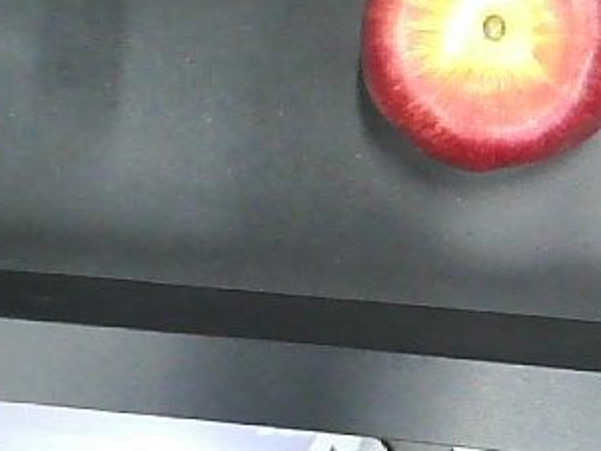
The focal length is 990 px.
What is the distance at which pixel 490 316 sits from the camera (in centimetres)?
32.1

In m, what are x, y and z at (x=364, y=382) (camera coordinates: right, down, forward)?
(0.018, 0.042, 0.270)

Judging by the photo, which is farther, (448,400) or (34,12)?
(34,12)

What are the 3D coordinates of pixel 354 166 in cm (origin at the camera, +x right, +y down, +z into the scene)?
(1.9, -2.0, 33.5)

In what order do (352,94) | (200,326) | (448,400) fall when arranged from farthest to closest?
(352,94) > (200,326) > (448,400)

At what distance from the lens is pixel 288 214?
1.115 feet

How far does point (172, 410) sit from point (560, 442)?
106 mm

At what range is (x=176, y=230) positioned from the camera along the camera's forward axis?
1.140ft

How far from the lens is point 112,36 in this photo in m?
0.348

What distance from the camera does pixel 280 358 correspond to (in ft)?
0.896

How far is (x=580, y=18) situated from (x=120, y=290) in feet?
0.566

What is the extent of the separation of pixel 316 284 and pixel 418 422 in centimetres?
8.3

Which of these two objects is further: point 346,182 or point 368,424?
point 346,182

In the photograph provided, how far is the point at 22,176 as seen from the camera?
0.357m

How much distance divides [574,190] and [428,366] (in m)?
0.093

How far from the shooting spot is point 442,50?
26.1 cm

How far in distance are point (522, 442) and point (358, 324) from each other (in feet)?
0.204

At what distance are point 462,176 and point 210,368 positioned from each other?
10.9 centimetres

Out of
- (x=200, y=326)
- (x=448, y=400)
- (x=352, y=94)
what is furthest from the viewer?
(x=352, y=94)

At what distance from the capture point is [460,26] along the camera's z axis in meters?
0.258

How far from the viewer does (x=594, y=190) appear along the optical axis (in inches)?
12.59

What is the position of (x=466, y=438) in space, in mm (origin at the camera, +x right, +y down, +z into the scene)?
(45, 57, 266)

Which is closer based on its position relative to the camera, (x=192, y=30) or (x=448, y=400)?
(x=448, y=400)
